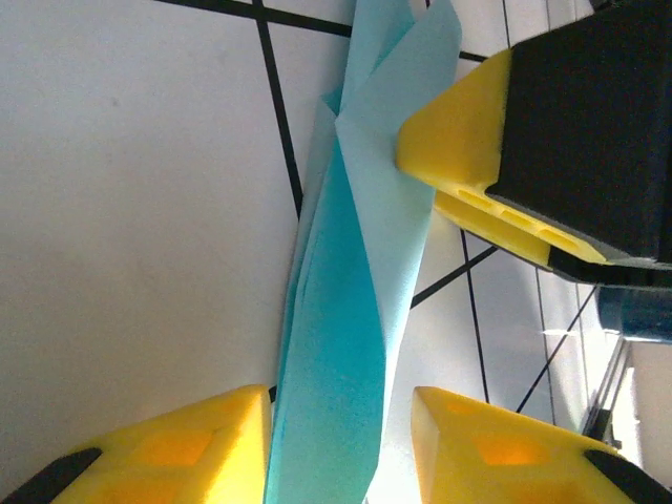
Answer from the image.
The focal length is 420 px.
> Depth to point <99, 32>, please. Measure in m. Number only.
0.082
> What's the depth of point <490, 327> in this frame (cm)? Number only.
21.9
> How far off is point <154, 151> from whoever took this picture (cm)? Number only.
9.0
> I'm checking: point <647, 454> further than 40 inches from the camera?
No
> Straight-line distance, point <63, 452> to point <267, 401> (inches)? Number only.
1.5
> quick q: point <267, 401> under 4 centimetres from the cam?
No
